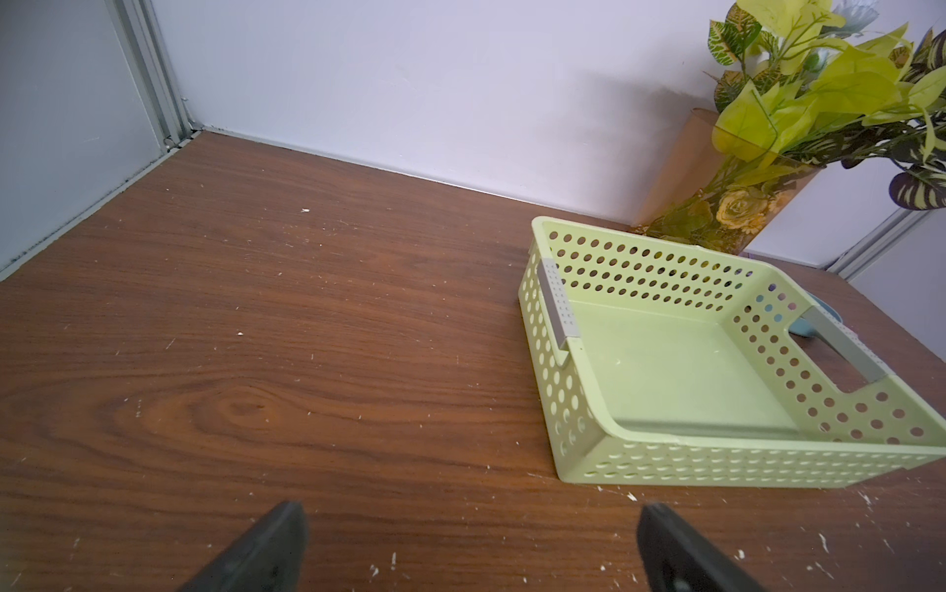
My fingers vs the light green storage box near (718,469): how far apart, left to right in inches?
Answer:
right 6.4 inches
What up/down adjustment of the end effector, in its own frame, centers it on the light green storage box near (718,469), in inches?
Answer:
down 3.9 inches
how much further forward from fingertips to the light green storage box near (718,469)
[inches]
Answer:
3.6 inches
